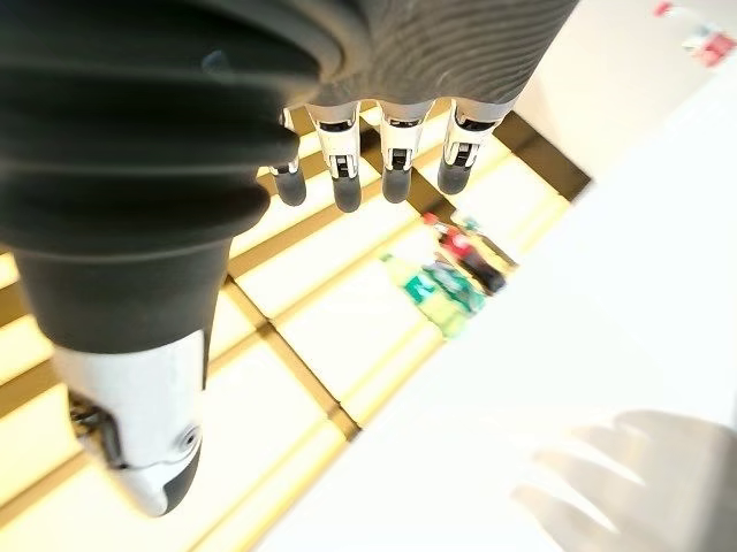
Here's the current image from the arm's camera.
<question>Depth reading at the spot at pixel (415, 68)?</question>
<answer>8.3 centimeters</answer>
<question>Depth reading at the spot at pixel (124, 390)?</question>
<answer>6.3 centimeters</answer>
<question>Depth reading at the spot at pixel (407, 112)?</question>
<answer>12.3 centimeters</answer>
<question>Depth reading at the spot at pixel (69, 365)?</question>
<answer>6.1 centimeters</answer>
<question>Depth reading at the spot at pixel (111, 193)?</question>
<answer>5.0 centimeters</answer>
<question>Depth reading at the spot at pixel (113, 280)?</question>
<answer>5.4 centimeters</answer>
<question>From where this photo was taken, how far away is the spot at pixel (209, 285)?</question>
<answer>6.3 centimeters</answer>
